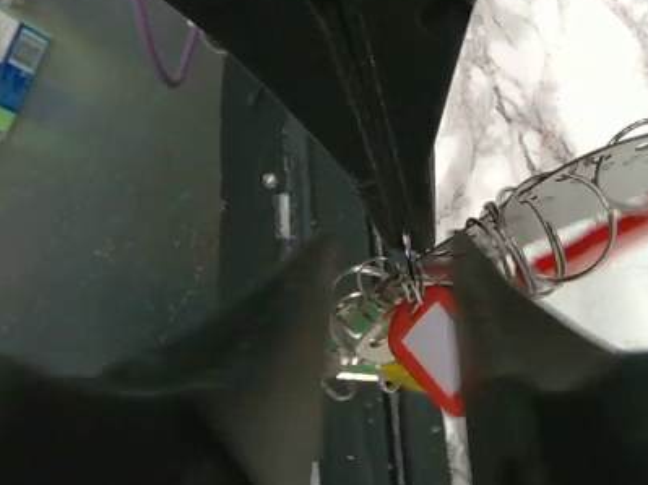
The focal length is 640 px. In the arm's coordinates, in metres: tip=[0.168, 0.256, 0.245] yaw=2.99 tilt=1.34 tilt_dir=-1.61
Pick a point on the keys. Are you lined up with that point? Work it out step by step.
Keys: pixel (372, 336)
Spot straight below the gripper: (392, 244)
Offset right in the picture: about -0.017 m
Offset up in the picture: about -0.017 m
Picture right, in the arm's axes = (cos(yaw), sin(yaw)) = (cos(2.99), sin(2.99)) = (-0.989, 0.151)
Picture up, in the arm's axes = (-sin(yaw), cos(yaw)) = (-0.151, -0.989)
Move = offset right * picture right + offset up * picture up = -0.017 * (-0.989, 0.151) + (-0.017) * (-0.151, -0.989) = (0.019, 0.014) m
New position = tip + move = (0.168, 0.256) + (0.019, 0.014) = (0.187, 0.270) m
Length of the move = sqrt(0.019^2 + 0.014^2) = 0.024 m
Lined up (within 0.02 m)? 0.024 >= 0.02, so no
